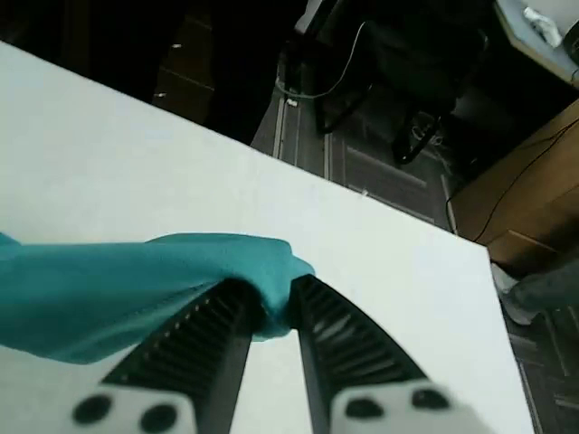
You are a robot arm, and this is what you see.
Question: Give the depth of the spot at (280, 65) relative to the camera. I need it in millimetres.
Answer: around 1883 millimetres

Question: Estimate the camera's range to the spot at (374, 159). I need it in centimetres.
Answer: around 183.4 centimetres

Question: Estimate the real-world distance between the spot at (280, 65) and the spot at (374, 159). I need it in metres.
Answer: around 0.614 metres

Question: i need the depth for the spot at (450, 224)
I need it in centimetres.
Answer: around 185.0 centimetres

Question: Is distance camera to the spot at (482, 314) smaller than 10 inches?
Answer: no

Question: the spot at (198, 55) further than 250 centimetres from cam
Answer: no

